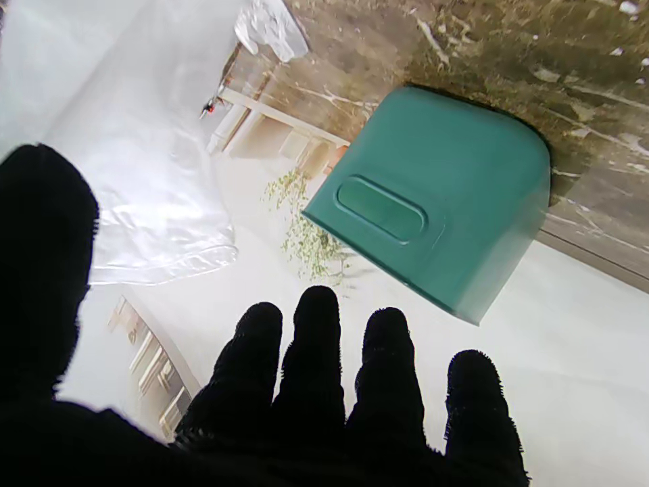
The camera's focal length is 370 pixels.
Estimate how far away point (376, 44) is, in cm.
29.3
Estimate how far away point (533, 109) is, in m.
0.25
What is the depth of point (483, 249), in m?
0.27
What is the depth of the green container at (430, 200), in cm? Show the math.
Physical size: about 14.1 cm
Edges: (388, 272), (495, 112)
Size in pixels = sqrt((495 - 388)^2 + (272 - 112)^2) = 192 px
Depth = focal length * physical size / size in pixels = 370 * 14.1 / 192 = 27.2 cm
